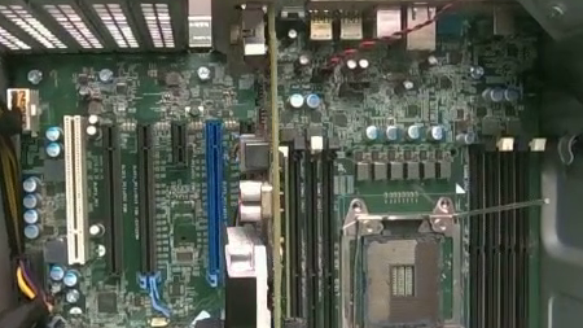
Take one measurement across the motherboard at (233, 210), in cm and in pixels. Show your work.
True size ≈ 31.1 cm
Edge pixels: (25, 210), (531, 210)
Size in the image = 531 − 25 = 506 px
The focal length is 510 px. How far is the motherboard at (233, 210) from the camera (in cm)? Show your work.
Distance = focal length × true size ÷ size in the image = 510 × 31.1 ÷ 506 = 31.3 cm
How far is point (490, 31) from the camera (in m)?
0.311
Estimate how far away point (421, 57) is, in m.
0.315
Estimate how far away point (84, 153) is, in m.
0.302
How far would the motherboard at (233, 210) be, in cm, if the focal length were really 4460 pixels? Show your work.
Distance = focal length × true size ÷ size in the image = 4460 × 31.1 ÷ 506 = 274.1 cm
